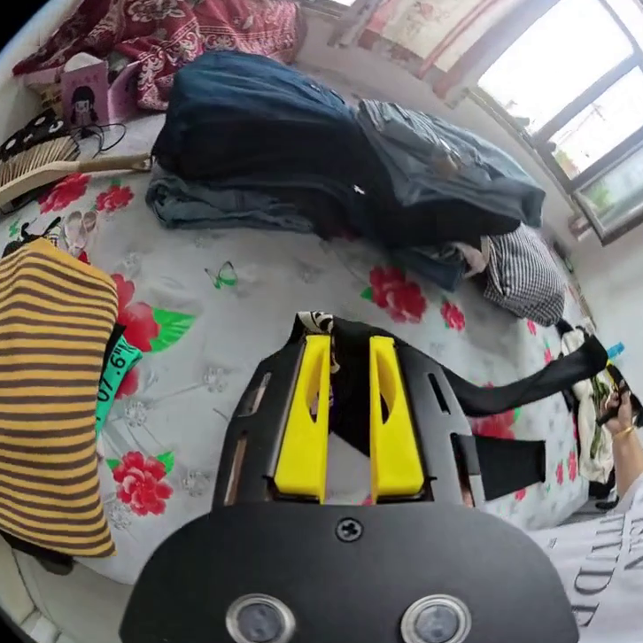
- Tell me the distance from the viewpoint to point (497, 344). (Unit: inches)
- 21.0 in
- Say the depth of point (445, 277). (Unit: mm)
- 438 mm
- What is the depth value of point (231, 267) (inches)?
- 14.3 in
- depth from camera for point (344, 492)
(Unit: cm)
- 28.3 cm
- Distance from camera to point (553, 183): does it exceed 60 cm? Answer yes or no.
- yes
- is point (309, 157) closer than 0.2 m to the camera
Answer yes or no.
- no
